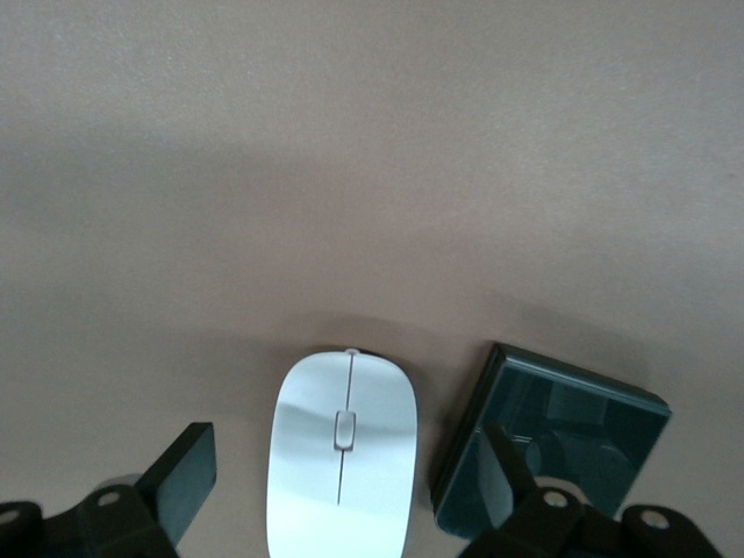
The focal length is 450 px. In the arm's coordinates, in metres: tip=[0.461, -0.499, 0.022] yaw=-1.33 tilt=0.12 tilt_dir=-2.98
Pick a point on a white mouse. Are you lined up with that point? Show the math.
White mouse: at (344, 465)
Going straight down, the gripper lands at: (347, 452)
Offset right in the image ≈ -0.001 m
Offset up in the image ≈ -0.005 m
Image right, in the arm's axes = (cos(yaw), sin(yaw)) = (cos(-1.33), sin(-1.33)) = (0.238, -0.971)
Image up, in the arm's axes = (-sin(yaw), cos(yaw)) = (0.971, 0.238)
Move = offset right × image right + offset up × image up = -0.001 × (0.238, -0.971) + (-0.005) × (0.971, 0.238) = (-0.005, 0.000) m
Target = tip + move = (0.461, -0.499) + (-0.005, 0.000) = (0.456, -0.499) m
Length of the move = √((-0.005)² + 0.000²) = 0.005 m
Lined up (within 0.02 m)? 0.005 < 0.02, so yes
